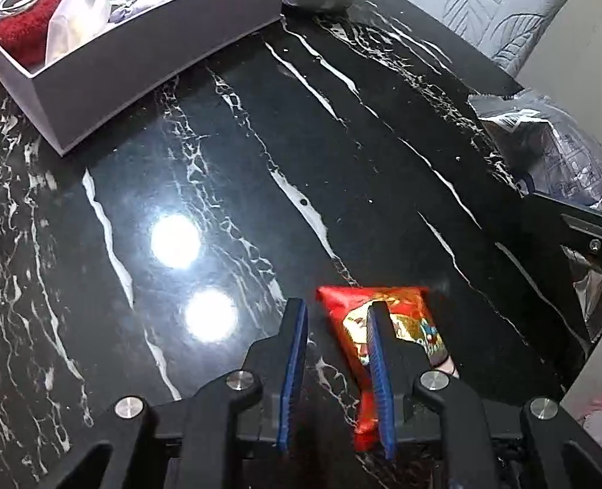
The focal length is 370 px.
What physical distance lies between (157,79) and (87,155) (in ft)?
0.233

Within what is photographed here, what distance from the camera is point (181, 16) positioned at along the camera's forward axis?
0.194m

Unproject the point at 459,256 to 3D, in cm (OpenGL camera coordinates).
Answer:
(8.2, -0.7, -17.8)

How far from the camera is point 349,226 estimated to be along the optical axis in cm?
18.0

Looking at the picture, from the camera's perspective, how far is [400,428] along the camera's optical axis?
6.8 centimetres

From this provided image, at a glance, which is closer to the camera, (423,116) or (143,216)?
(143,216)

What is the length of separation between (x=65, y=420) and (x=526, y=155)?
0.754ft

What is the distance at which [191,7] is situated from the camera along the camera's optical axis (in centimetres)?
19.5

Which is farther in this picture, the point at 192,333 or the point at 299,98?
the point at 299,98

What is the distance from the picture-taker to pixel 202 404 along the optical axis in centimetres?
7.5

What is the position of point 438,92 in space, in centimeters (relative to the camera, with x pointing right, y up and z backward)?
(10.4, 11.6, -24.7)

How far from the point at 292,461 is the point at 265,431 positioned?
71mm

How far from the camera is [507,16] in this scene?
34.3cm

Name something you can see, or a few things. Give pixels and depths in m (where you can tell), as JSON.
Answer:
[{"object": "open lilac box", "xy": [145, 34], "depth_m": 0.181}, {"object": "small red snack packet", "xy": [400, 323]}, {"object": "black marble table", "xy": [228, 147], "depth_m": 0.198}]

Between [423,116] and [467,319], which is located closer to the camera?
[467,319]

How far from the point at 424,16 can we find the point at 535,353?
0.347 meters

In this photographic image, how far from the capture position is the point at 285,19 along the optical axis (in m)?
0.279

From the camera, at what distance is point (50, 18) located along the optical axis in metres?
0.199
